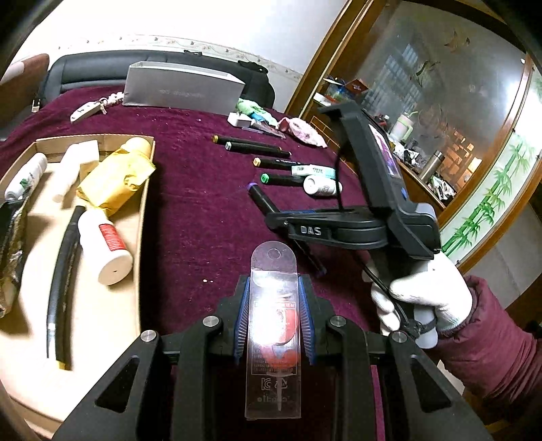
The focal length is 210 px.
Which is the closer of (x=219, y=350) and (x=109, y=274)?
(x=219, y=350)

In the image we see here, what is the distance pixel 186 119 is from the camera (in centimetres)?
37.4

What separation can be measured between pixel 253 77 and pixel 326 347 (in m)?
1.700

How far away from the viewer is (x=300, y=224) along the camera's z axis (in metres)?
0.156

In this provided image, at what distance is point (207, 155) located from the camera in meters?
0.307

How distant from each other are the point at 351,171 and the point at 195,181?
0.456 m

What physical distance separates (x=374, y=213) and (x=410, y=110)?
1284mm

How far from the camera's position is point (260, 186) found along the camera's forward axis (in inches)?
11.97

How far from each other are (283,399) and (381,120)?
1.326m

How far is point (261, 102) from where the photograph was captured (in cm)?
139.3

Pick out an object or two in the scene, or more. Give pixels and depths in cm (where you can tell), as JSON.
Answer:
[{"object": "red label", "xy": [273, 326], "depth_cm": 9.4}, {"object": "cardboard box", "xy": [125, 305], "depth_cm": 11.8}, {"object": "black hose", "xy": [63, 282]}, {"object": "cabinet", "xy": [440, 136]}, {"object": "maroon tablecloth", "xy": [203, 210], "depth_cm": 22.3}]

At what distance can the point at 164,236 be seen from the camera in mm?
177

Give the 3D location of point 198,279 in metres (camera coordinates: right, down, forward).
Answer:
(-0.062, 0.042, 0.165)

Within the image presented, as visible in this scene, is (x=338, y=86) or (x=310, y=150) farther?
(x=338, y=86)

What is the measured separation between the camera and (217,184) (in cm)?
26.6

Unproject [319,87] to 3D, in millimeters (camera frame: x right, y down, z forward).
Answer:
(350, -1038, 1227)

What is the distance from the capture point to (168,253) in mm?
168

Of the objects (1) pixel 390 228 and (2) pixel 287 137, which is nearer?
(1) pixel 390 228
